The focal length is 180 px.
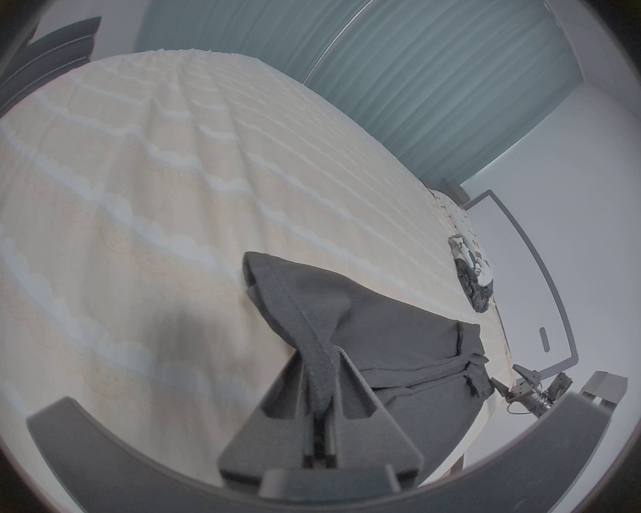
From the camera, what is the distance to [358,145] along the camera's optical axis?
1.892ft

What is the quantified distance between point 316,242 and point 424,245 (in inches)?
14.80

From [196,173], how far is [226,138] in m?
0.082

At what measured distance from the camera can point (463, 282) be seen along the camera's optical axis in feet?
1.739

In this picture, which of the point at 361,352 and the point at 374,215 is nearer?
the point at 361,352

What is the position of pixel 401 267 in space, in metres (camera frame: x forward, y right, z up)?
(0.289, 0.136, -0.019)

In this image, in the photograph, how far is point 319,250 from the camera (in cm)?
18.7

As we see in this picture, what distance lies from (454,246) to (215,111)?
907 millimetres

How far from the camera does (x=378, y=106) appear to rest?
3.574 feet

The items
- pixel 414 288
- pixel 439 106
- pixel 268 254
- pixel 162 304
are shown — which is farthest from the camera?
pixel 439 106

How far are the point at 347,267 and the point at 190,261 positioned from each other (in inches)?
6.01

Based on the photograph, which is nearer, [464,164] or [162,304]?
[162,304]

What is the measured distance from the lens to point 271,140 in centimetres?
24.1

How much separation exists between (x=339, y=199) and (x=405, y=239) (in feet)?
0.598

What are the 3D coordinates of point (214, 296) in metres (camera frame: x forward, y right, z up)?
(0.101, -0.066, -0.025)

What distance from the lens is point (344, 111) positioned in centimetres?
114.3

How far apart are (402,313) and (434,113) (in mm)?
1662

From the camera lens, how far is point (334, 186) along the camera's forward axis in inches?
11.05

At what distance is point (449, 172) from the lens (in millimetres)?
1443

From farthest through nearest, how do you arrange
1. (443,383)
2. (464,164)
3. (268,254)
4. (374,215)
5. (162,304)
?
(464,164) > (374,215) > (443,383) > (268,254) > (162,304)

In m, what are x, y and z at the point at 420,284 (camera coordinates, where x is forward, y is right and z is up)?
(0.308, 0.184, -0.052)

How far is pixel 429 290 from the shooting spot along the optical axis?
324mm

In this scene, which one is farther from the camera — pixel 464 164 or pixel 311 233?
pixel 464 164
